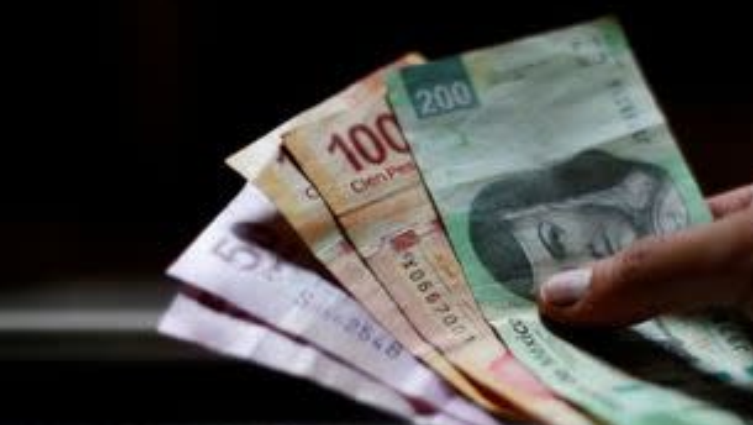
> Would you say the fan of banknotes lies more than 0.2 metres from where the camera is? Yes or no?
yes
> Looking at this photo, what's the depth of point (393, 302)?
0.489 metres
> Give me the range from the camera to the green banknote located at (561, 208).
0.525 metres
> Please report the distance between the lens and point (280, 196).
0.501 metres
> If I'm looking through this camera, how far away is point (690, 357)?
0.493 metres
